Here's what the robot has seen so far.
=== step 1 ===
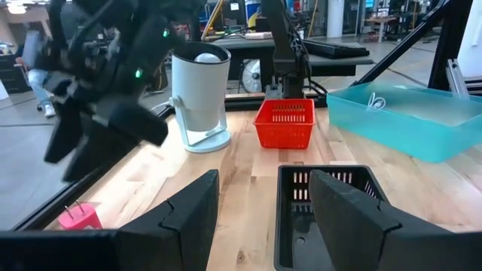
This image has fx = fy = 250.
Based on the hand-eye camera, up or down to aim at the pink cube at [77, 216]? The answer is down.
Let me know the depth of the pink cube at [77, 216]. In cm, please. 28.9 centimeters or so.
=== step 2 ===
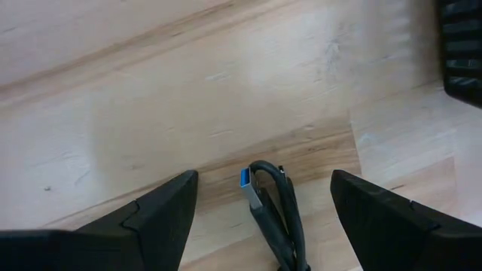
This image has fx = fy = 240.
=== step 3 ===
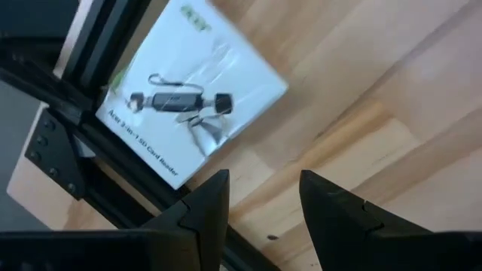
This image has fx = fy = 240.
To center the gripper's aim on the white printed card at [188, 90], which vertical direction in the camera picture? Looks like up.
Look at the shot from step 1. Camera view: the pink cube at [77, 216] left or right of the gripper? Easy: left.
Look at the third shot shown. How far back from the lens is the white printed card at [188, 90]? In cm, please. The white printed card at [188, 90] sits about 15.2 centimeters away.
